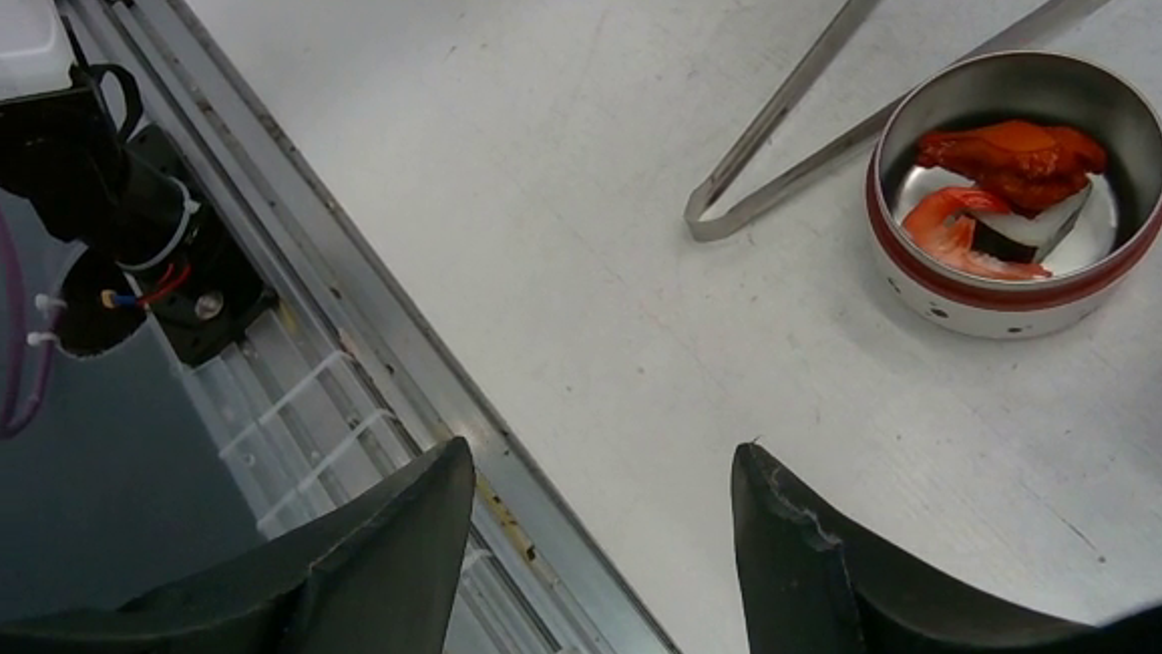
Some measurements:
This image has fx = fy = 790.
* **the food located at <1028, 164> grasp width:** 3.2 cm.
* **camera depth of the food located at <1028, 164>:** 30.6 cm.
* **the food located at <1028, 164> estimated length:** 6.8 cm.
